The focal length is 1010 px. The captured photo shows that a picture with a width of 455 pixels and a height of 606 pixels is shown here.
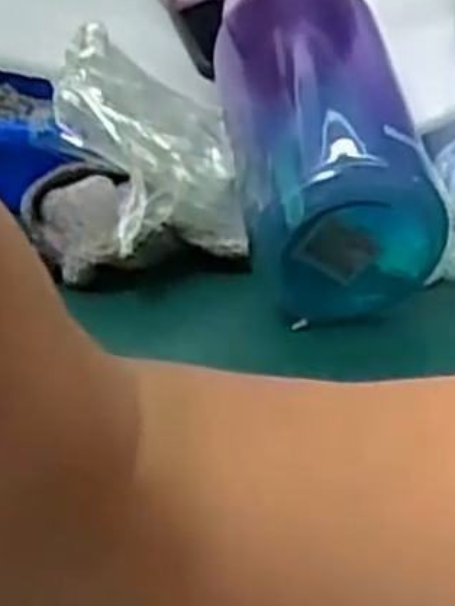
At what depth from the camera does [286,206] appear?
1.411ft

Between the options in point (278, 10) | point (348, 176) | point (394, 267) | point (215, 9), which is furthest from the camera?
point (215, 9)

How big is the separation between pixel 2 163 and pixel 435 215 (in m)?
0.246

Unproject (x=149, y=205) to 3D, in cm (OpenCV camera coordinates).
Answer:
(-3.7, -4.6, 49.6)

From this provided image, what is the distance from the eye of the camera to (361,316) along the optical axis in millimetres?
475

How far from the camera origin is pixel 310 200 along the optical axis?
1.397ft

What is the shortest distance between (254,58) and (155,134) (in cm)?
8.5

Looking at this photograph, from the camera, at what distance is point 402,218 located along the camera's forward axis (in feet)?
1.438

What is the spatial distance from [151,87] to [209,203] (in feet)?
0.215

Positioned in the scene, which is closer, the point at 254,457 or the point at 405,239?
the point at 254,457

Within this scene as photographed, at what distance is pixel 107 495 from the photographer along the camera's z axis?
0.506 feet

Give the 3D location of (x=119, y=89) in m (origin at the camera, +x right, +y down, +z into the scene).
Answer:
(-0.051, -0.102, 0.505)

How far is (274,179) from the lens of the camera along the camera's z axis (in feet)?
1.597

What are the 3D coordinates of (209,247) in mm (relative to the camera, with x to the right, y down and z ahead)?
(-9, -27, 509)

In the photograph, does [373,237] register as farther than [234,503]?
Yes

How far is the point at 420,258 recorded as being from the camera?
46.5 centimetres

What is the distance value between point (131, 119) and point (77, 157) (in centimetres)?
3.8

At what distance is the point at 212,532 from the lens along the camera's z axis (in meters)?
0.167

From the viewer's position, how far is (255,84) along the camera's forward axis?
0.548 m

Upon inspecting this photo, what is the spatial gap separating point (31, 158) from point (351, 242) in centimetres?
20.0

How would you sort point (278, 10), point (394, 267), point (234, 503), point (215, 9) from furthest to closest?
point (215, 9)
point (278, 10)
point (394, 267)
point (234, 503)

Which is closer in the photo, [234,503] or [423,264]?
[234,503]

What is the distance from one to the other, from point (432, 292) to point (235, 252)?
0.325ft
